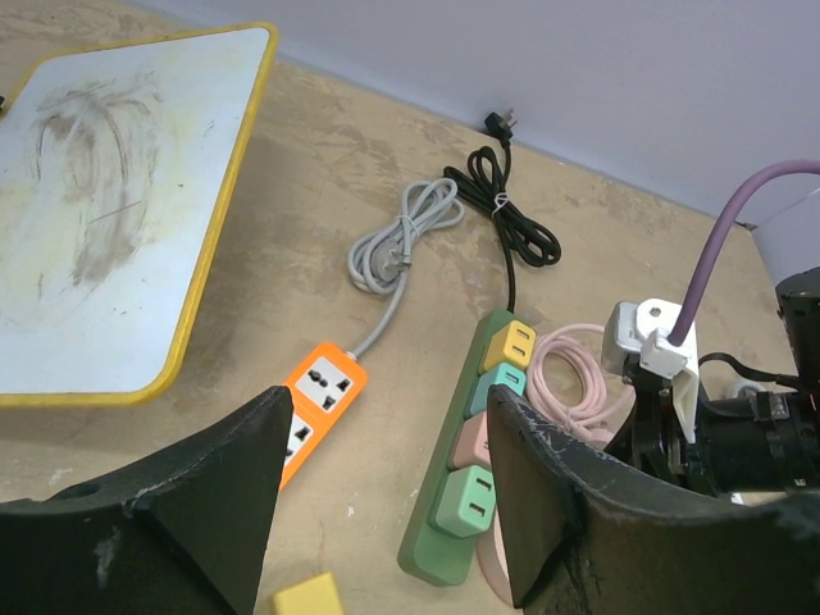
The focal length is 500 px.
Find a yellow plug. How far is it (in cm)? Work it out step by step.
Position in the image: (510, 345)
Endpoints: (489, 344), (529, 358)
Span in the image = √((529 − 489)² + (358 − 344)²) = 42 px
Real span ≈ 3.7 cm
Distance = focal length × real span ÷ span in the image = 500 × 3.7 ÷ 42 = 44.0 cm
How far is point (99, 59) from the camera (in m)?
0.389
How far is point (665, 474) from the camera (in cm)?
28.6
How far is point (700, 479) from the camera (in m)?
0.275
